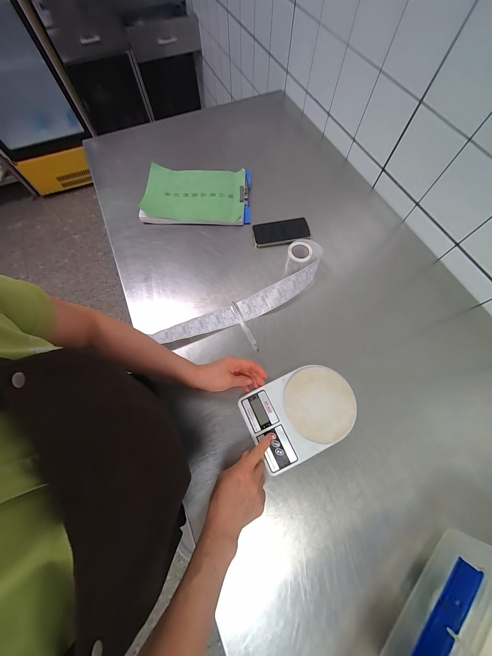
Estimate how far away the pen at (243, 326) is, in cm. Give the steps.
Edges: (232, 302), (257, 352)
Physical size parallel to the image plane ≈ 12.6 cm
Apparent size = √((257 - 232)² + (352 - 302)²) = 56 px
Focal length ≈ 220 px
Depth = focal length · physical size / apparent size = 220 · 12.6 / 56 = 49.5 cm
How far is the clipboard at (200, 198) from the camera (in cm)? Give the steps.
Edges: (143, 193), (247, 200)
Physical size parallel to the image plane ≈ 29.6 cm
Apparent size = √((247 - 143)² + (200 - 193)²) = 104 px
Depth = focal length · physical size / apparent size = 220 · 29.6 / 104 = 62.6 cm
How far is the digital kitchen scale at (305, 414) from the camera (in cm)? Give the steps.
Edges: (252, 439), (351, 389)
Physical size parallel to the image plane ≈ 21.6 cm
Apparent size = √((351 - 252)² + (439 - 389)²) = 111 px
Depth = focal length · physical size / apparent size = 220 · 21.6 / 111 = 42.8 cm
